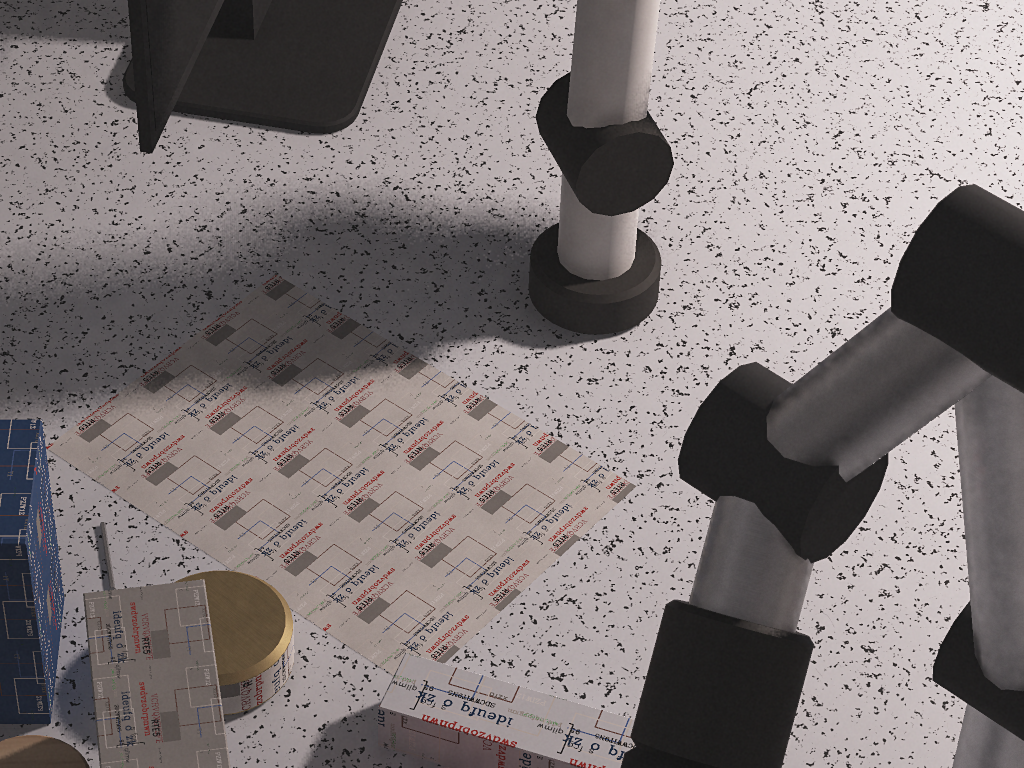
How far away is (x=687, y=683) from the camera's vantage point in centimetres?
116.2

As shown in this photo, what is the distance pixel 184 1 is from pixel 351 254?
208mm

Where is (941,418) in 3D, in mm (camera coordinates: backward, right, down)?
(-1732, 271, 22)

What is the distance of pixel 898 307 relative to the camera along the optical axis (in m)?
1.093

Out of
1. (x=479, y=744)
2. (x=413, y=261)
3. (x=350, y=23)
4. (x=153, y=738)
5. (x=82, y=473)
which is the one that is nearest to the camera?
(x=153, y=738)

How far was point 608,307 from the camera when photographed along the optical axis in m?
1.756

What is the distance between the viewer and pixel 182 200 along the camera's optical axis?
1859 mm

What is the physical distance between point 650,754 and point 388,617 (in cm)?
44.7

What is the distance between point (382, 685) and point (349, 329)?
0.297 meters

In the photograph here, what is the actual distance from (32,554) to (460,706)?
248 millimetres

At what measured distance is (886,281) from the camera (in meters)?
1.823

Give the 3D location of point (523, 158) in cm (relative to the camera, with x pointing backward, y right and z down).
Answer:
(-190.3, 0.8, -15.6)

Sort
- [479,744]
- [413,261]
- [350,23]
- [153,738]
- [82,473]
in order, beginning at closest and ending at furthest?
[153,738] → [479,744] → [82,473] → [413,261] → [350,23]

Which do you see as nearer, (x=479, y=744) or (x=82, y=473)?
(x=479, y=744)

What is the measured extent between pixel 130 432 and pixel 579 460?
278mm

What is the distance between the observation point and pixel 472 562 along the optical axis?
163.2 centimetres

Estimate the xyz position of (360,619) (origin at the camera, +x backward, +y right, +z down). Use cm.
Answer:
(-159.7, -8.8, 13.7)

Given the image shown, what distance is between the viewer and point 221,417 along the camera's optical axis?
1.712 m

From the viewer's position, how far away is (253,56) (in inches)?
77.12

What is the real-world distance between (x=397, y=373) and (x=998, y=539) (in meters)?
0.607

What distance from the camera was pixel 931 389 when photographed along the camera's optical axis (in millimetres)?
1106

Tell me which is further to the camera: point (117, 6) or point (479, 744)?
point (117, 6)

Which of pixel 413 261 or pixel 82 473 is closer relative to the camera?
pixel 82 473
